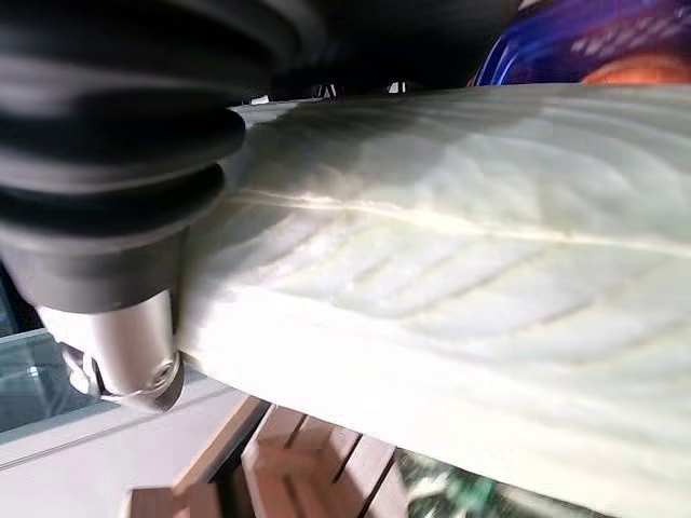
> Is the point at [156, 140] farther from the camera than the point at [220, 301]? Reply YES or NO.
NO
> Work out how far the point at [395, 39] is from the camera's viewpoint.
roughly 7.2 centimetres
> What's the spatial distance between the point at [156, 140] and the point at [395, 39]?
roughly 5.5 centimetres
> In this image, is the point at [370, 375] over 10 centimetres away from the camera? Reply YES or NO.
NO
